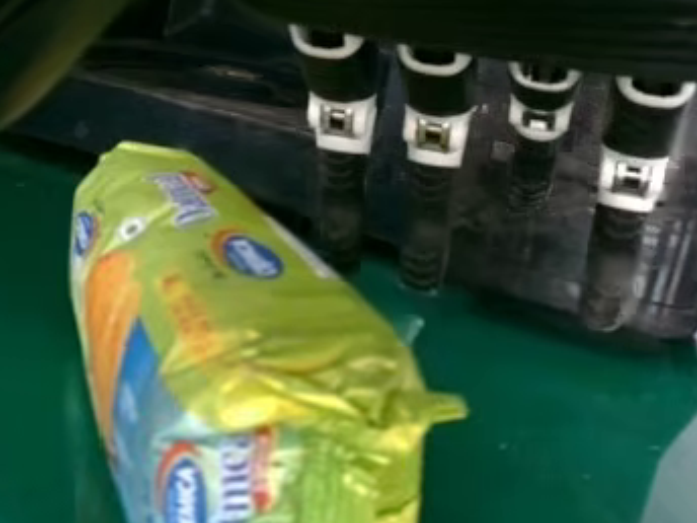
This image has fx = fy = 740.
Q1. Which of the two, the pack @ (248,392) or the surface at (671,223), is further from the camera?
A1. the surface at (671,223)

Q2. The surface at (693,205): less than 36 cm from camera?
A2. yes

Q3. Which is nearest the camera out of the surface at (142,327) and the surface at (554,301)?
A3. the surface at (142,327)

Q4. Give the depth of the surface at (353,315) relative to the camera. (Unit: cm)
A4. 12.3 cm

